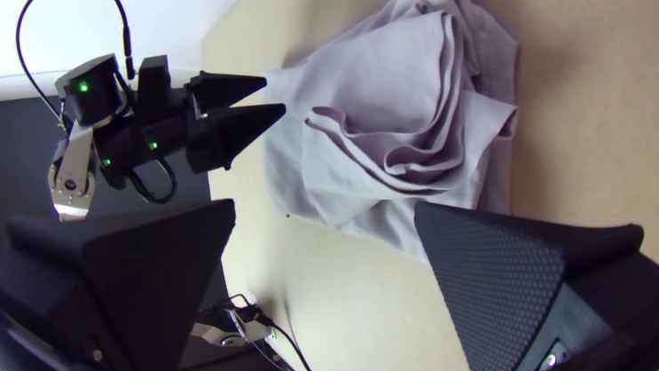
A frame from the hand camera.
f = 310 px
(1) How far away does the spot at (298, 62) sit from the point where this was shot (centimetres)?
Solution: approx. 35.5 cm
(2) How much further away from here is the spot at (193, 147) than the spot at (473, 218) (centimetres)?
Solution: approx. 17.8 cm
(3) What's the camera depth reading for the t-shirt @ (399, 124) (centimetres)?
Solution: approx. 19.4 cm
